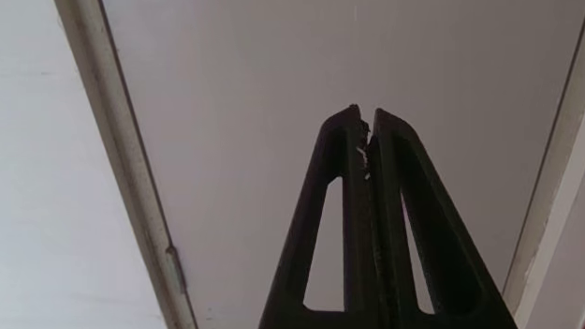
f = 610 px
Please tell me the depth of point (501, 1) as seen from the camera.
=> I'd say 62 centimeters.
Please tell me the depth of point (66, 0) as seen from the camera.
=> I'd say 61 centimeters.
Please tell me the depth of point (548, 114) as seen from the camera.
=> I'd say 72 centimeters.
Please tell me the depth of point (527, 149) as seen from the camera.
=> I'd say 76 centimeters.
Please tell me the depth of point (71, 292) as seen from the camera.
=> I'd say 92 centimeters.
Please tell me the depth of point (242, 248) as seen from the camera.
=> I'd say 89 centimeters.
